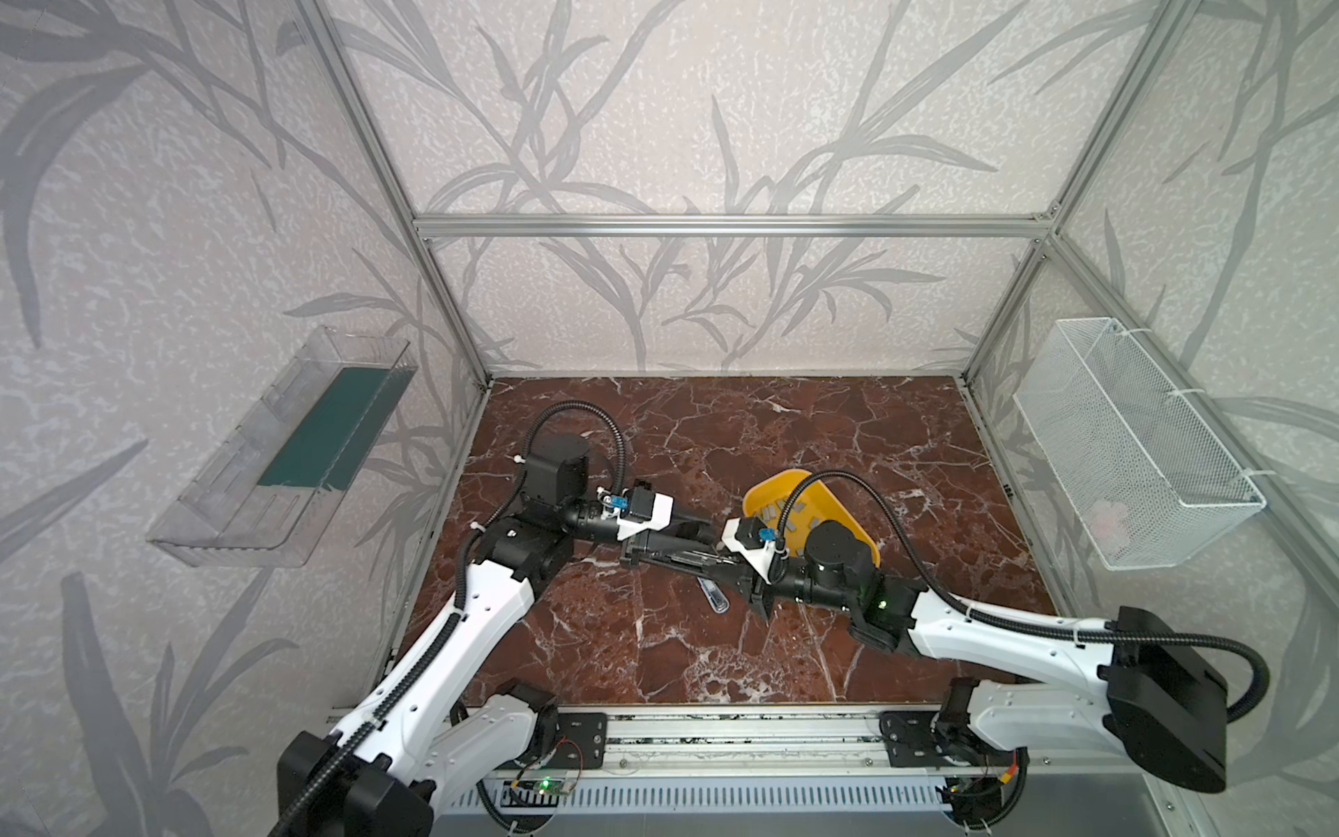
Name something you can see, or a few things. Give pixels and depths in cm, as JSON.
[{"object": "white wire mesh basket", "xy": [1171, 500], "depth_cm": 60.9}, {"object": "small green circuit board", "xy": [547, 784], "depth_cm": 72.3}, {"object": "pink object in basket", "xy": [1110, 521], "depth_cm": 74.5}]
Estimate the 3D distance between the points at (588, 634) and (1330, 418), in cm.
99.9
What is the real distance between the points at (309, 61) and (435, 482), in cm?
73.0
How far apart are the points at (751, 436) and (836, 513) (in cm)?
26.6
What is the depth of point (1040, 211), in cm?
96.4
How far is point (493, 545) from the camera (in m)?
0.535
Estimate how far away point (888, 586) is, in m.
0.618
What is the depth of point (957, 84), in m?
0.811
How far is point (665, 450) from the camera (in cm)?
110.4
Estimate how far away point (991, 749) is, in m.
0.634
